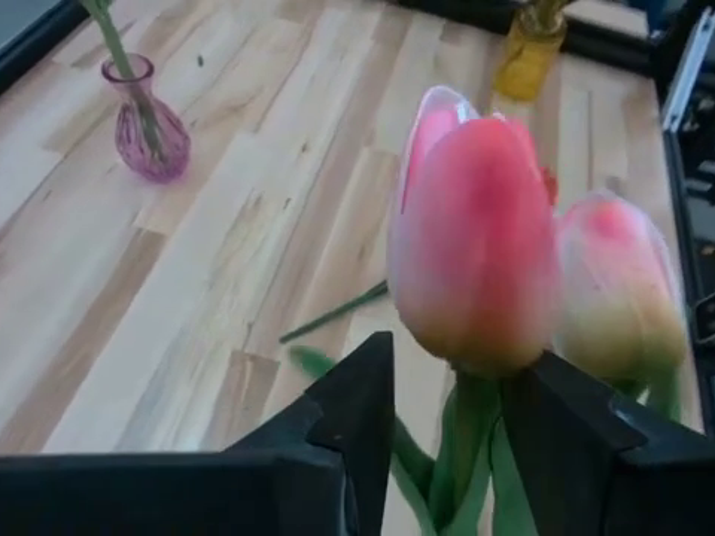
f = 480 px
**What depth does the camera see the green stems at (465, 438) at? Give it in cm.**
~10.7 centimetres

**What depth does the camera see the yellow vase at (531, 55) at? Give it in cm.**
~56.0 centimetres

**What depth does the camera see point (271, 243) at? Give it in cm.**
~45.4 centimetres

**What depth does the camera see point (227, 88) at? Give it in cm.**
~55.9 centimetres

